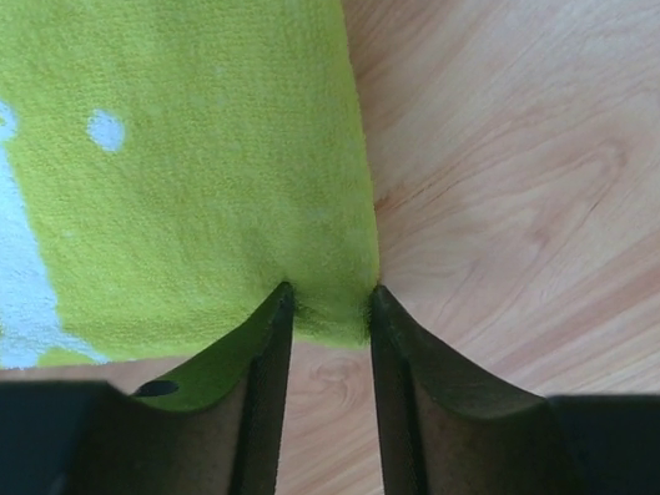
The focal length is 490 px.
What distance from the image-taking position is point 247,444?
6.9cm

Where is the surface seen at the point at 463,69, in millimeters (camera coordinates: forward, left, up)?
(115, -32, 43)

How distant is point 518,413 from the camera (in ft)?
0.13

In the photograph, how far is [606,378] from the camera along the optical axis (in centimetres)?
16.3

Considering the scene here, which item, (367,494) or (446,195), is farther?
(367,494)

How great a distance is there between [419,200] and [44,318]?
122 millimetres

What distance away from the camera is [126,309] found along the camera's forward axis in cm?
15.0

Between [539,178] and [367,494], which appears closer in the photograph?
[539,178]

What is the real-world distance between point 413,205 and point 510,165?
1.09 inches

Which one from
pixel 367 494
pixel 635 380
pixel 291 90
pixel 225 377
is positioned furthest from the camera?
pixel 367 494

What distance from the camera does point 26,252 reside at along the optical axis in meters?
0.14

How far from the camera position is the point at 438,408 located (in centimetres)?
6.4

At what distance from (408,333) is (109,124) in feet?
0.29

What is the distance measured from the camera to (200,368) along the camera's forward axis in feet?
0.29

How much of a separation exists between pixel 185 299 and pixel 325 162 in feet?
0.20

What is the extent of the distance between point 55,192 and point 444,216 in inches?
4.19

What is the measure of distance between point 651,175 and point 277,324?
4.04 inches

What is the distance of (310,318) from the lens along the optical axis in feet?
0.49

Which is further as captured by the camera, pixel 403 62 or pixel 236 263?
pixel 236 263

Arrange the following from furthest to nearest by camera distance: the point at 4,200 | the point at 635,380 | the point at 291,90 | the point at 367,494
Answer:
the point at 367,494 → the point at 635,380 → the point at 4,200 → the point at 291,90

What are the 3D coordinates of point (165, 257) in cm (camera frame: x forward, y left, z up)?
(13.8, 4.7, -0.3)

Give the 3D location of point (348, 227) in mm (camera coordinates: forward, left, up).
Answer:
(131, -5, 5)

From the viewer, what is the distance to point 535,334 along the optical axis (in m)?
0.16
